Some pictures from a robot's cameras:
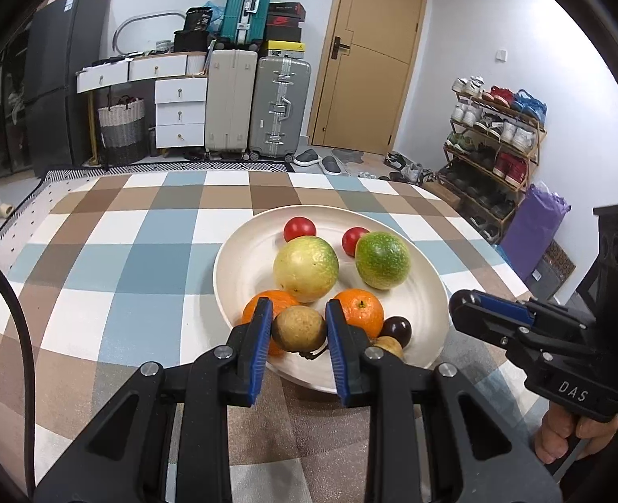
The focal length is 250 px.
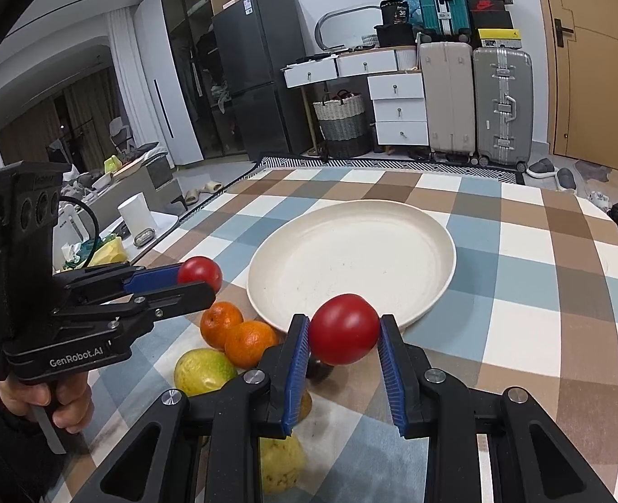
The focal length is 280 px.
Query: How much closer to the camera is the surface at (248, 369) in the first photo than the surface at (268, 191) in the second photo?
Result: 0.442 m
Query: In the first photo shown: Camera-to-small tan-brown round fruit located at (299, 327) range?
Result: 0.105 m
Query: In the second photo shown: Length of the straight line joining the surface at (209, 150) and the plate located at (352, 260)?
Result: 3.132 m
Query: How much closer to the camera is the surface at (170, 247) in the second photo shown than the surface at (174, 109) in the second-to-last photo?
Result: 0.856 m
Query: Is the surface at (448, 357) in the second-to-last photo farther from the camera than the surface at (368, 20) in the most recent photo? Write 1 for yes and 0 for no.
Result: 0
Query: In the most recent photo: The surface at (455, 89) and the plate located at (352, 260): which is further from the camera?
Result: The surface at (455, 89)
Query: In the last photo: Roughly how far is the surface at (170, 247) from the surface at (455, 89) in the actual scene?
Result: 1.712 m
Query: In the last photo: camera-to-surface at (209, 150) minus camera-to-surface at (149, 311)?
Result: 2.793 m
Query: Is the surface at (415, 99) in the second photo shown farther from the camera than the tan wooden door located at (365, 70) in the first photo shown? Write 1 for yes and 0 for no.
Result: 0
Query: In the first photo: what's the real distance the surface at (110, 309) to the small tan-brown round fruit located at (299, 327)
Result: 0.162 m
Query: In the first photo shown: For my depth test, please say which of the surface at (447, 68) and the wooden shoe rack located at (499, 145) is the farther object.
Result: The surface at (447, 68)
